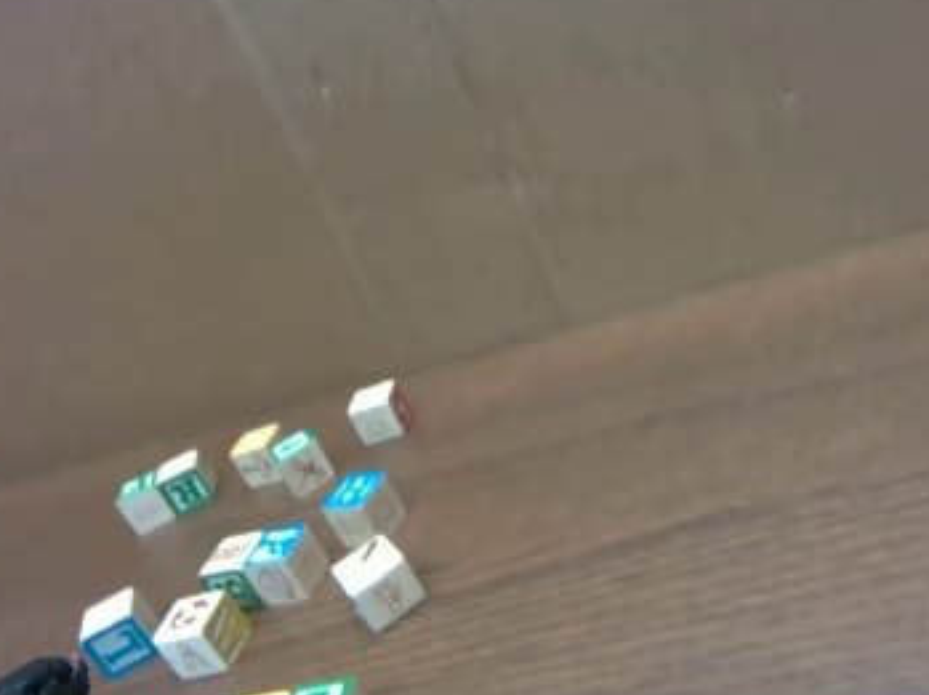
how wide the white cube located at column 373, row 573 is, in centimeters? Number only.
2.9
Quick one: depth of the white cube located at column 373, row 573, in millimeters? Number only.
409
